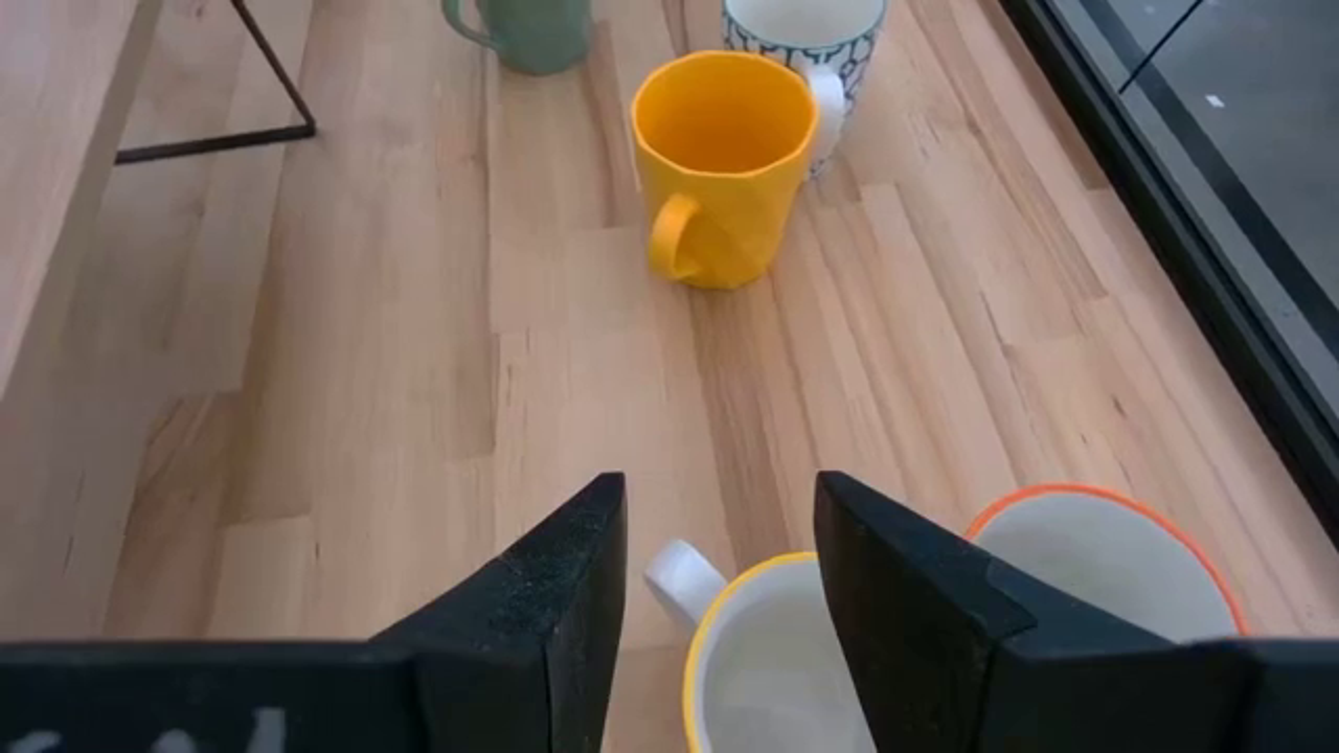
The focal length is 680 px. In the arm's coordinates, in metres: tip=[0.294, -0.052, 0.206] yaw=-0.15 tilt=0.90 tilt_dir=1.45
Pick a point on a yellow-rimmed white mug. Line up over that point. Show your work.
Yellow-rimmed white mug: pixel (785, 659)
Where the gripper would land: (719, 631)
Offset right in the image: about 0.025 m
Offset up in the image: about -0.001 m
Image right, in the arm's axes = (cos(yaw), sin(yaw)) = (cos(-0.15), sin(-0.15)) = (0.989, -0.149)
Image up, in the arm's axes = (-sin(yaw), cos(yaw)) = (0.149, 0.989)
Move = offset right * image right + offset up * image up = 0.025 * (0.989, -0.149) + (-0.001) * (0.149, 0.989) = (0.025, -0.005) m
New position = tip + move = (0.294, -0.052) + (0.025, -0.005) = (0.319, -0.057) m
Distance to move = sqrt(0.025^2 + (-0.005)^2) = 0.025 m
Lined up before the move (within 0.02 m)? 0.025 >= 0.02, so no
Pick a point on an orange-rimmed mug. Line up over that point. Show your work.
Orange-rimmed mug: pixel (1088, 576)
Where the gripper would land: (719, 631)
Offset right in the image: about 0.127 m
Offset up in the image: about 0.021 m
Image right, in the arm's axes = (cos(yaw), sin(yaw)) = (cos(-0.15), sin(-0.15)) = (0.989, -0.149)
Image up, in the arm's axes = (-sin(yaw), cos(yaw)) = (0.149, 0.989)
Move = offset right * image right + offset up * image up = 0.127 * (0.989, -0.149) + 0.021 * (0.149, 0.989) = (0.129, 0.002) m
New position = tip + move = (0.294, -0.052) + (0.129, 0.002) = (0.423, -0.050) m
Distance to move = sqrt(0.129^2 + 0.002^2) = 0.129 m
Lined up before the move (within 0.02 m)? 0.129 >= 0.02, so no
